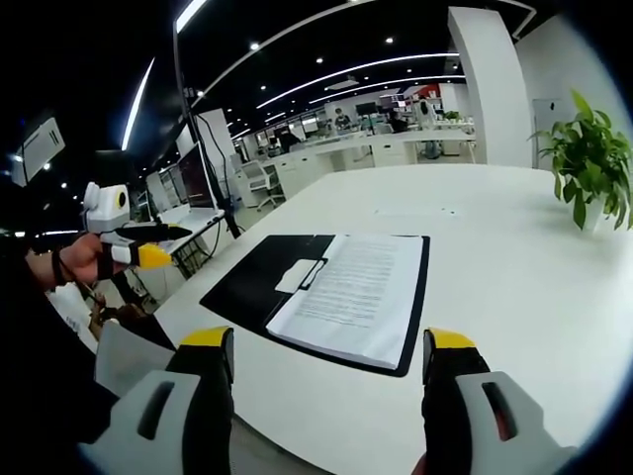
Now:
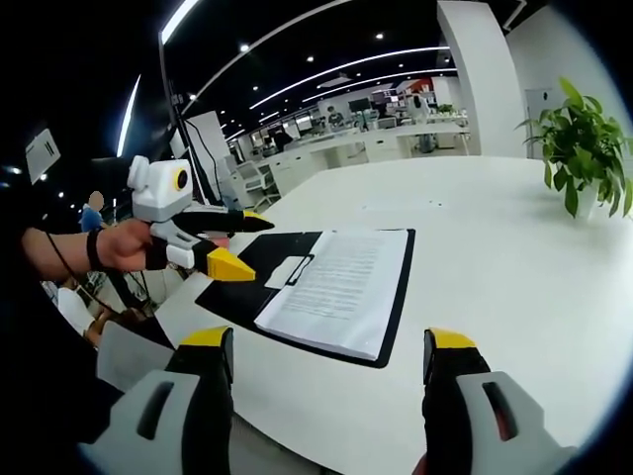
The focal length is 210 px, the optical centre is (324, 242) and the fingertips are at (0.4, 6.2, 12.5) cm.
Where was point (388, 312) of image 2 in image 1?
[406, 320]
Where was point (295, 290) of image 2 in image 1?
[309, 295]
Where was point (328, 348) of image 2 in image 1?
[346, 357]
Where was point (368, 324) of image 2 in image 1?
[388, 332]
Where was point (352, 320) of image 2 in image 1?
[372, 328]
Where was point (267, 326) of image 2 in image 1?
[280, 332]
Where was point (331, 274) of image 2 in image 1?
[347, 280]
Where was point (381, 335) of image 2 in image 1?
[400, 344]
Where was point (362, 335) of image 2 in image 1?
[382, 344]
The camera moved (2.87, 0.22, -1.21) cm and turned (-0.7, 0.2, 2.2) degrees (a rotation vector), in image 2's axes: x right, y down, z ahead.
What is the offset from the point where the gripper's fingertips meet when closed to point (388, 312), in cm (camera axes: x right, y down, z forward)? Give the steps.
Same point in image 1: (406, 320)
Lens distortion: too large to triangulate
Depth ≈ 28.1 cm
Right of the camera ≈ 9.1 cm
Down from the camera ≈ 10.1 cm
From the fingertips = (right, down, depth) - fingertips = (9.1, 10.1, 28.1) - (0.4, 6.2, 12.5) = (8.7, 3.9, 15.6) cm
Is that point where the fingertips would close? no
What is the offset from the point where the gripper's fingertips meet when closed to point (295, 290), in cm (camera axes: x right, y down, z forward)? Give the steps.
Same point in image 1: (309, 295)
Lens distortion: too large to triangulate
Depth ≈ 38.3 cm
Right of the camera ≈ -5.5 cm
Down from the camera ≈ 9.0 cm
From the fingertips = (right, down, depth) - fingertips = (-5.5, 9.0, 38.3) - (0.4, 6.2, 12.5) = (-5.9, 2.8, 25.8) cm
Is that point where the fingertips would close? no
